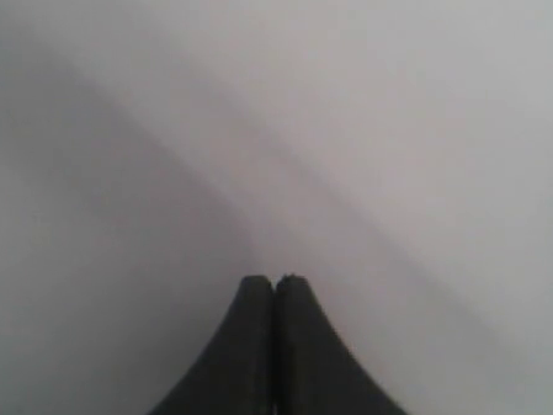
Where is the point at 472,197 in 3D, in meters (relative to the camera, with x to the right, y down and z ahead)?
(0.055, -0.003, 0.171)

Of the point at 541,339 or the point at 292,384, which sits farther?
the point at 541,339

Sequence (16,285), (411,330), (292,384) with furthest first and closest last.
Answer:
(411,330) > (16,285) > (292,384)

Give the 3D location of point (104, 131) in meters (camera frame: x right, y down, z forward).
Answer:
(-0.039, -0.017, 0.137)

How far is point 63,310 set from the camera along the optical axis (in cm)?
12.6

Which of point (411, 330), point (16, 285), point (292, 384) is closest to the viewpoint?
point (292, 384)

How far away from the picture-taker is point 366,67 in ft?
0.551

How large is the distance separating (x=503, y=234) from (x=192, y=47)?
9.9cm

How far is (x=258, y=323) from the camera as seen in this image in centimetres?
9.7

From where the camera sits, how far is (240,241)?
0.472ft

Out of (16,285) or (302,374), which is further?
(16,285)

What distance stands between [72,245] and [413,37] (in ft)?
0.368

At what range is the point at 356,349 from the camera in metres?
0.148

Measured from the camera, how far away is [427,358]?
155 millimetres

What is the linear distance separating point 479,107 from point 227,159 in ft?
0.268

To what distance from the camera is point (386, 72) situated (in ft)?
0.558

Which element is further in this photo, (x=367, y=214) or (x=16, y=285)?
(x=367, y=214)

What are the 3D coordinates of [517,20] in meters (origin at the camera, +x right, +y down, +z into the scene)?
(0.078, -0.060, 0.194)

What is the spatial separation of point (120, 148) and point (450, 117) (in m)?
0.095

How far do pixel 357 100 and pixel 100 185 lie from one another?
0.238 ft

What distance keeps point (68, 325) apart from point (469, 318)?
0.326 feet

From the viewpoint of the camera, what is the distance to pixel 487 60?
185 mm

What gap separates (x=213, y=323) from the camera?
0.137 meters
